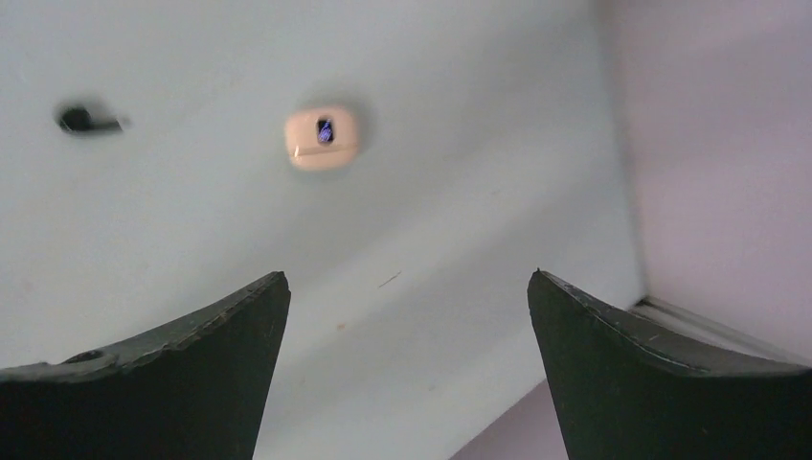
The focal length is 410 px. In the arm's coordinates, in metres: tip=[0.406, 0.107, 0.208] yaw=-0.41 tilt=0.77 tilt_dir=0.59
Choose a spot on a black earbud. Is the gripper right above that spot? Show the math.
Black earbud: at (77, 124)
Where the gripper would land: (289, 194)
Gap right in the picture ≈ -0.126 m
Gap up in the picture ≈ 0.054 m
Picture right, in the arm's axes = (cos(yaw), sin(yaw)) = (cos(-0.41), sin(-0.41)) = (0.917, -0.399)
Picture up, in the arm's axes = (-sin(yaw), cos(yaw)) = (0.399, 0.917)
Move = gap right × picture right + gap up × picture up = -0.126 × (0.917, -0.399) + 0.054 × (0.399, 0.917) = (-0.094, 0.100) m
Goal = tip + move = (0.406, 0.107) + (-0.094, 0.100) = (0.312, 0.207) m
Distance to move = √((-0.094)² + 0.100²) = 0.137 m
Lined up (within 0.02 m)? 0.137 ≥ 0.02, so no
